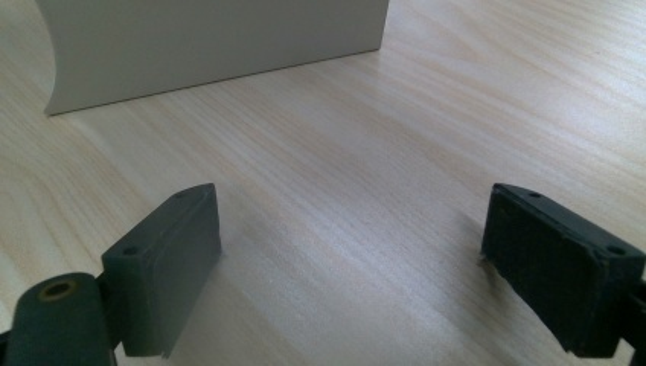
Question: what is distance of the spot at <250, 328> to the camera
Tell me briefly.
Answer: The camera is 3.8in from the spot at <250, 328>.

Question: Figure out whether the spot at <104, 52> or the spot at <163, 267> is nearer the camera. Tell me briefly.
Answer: The spot at <163, 267>.

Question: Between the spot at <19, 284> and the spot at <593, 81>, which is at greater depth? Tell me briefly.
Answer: The farther one is the spot at <593, 81>.

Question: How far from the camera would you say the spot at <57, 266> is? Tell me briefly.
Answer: That's 4.1in.

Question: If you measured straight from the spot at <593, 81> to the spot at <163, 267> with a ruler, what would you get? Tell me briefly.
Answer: ~7.3in

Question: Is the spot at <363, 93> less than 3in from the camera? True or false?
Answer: false

